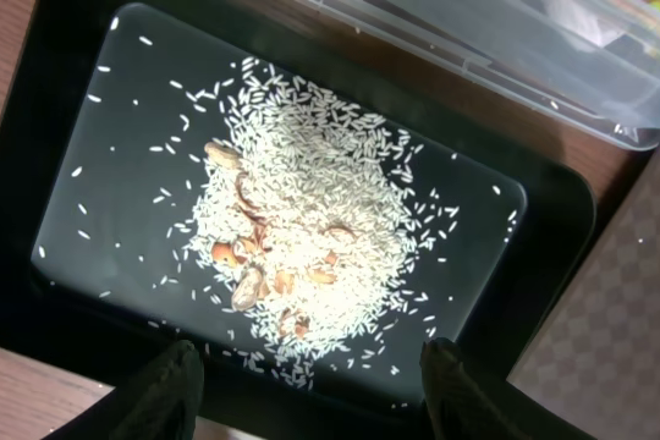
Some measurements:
gap fingertips the black tray seen at [88, 337]	17.0 cm
